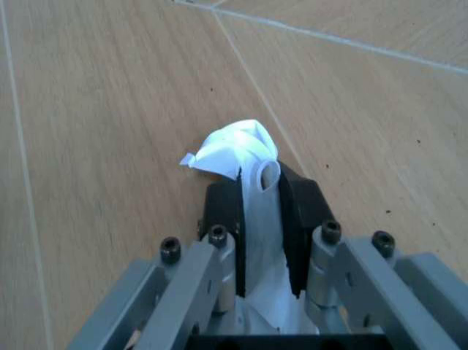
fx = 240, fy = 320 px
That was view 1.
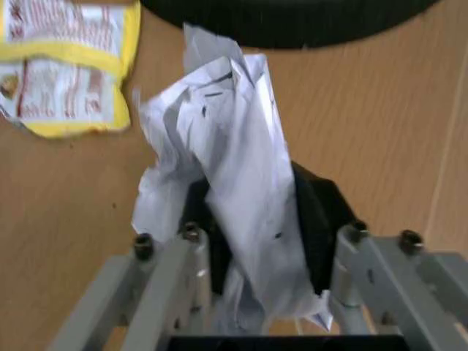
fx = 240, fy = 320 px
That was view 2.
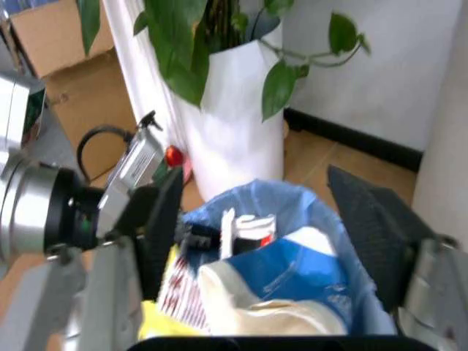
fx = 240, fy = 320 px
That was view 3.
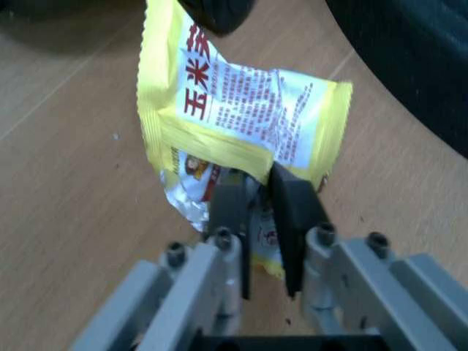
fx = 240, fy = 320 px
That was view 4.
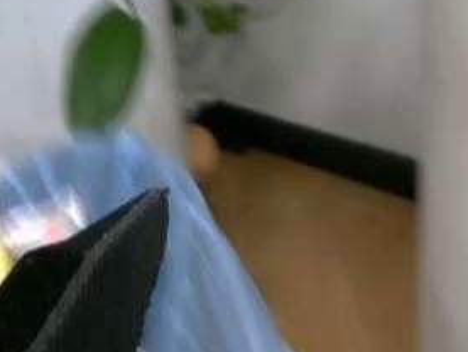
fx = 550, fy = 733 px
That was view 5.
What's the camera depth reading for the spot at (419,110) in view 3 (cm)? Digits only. 72.7
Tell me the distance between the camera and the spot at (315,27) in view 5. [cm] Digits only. 92.2
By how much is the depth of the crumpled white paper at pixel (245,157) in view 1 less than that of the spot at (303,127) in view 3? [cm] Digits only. 94.9
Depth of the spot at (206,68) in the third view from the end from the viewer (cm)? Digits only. 49.3
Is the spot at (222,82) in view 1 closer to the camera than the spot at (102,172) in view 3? yes
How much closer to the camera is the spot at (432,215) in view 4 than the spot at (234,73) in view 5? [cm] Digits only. 95.0
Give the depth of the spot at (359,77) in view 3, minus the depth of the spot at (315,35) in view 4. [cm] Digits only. 66.3
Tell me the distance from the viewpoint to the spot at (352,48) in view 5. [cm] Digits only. 88.7
